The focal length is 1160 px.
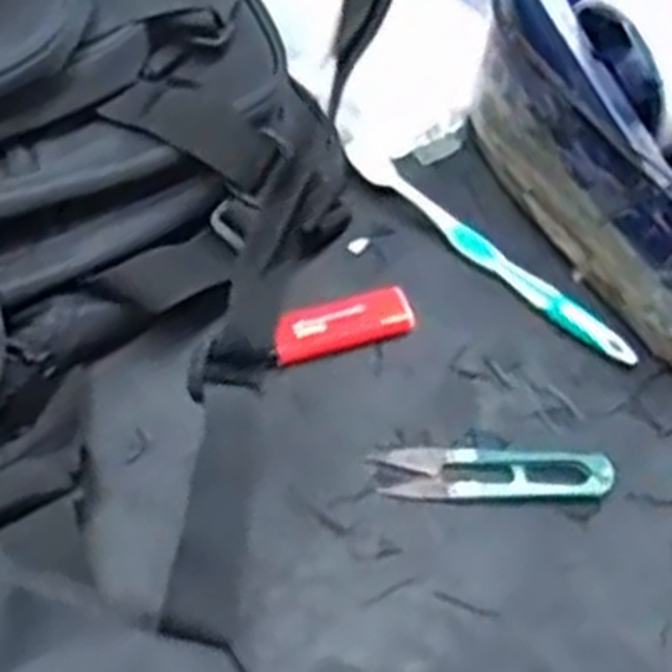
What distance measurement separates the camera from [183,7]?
52.3 centimetres

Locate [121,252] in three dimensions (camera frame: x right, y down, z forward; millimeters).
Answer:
(-94, -38, 516)

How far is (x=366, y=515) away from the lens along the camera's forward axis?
1.645ft

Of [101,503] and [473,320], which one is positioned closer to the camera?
[101,503]

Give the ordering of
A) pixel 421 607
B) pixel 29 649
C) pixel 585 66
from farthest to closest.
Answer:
1. pixel 585 66
2. pixel 421 607
3. pixel 29 649

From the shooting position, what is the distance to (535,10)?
537mm

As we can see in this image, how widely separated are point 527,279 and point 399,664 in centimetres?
19.5

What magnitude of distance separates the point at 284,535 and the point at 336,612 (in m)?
0.040

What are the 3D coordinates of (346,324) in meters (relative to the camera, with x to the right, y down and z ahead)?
(0.005, -0.006, 0.545)

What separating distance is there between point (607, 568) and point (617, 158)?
0.180 metres

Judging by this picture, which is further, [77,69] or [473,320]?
[473,320]

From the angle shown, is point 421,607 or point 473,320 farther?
point 473,320

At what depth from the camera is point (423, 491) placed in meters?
0.507

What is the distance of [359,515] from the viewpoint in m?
0.501

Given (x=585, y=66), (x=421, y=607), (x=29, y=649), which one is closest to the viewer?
(x=29, y=649)

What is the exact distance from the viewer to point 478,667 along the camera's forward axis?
1.530 feet

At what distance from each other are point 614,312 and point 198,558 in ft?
0.832

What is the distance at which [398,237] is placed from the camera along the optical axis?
59.0cm

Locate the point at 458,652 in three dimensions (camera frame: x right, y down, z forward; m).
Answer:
(0.049, 0.124, 0.469)

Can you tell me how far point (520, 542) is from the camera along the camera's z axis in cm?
49.5

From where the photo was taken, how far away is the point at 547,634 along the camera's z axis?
1.555 feet

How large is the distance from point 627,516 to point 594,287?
119 mm

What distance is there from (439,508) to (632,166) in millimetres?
174
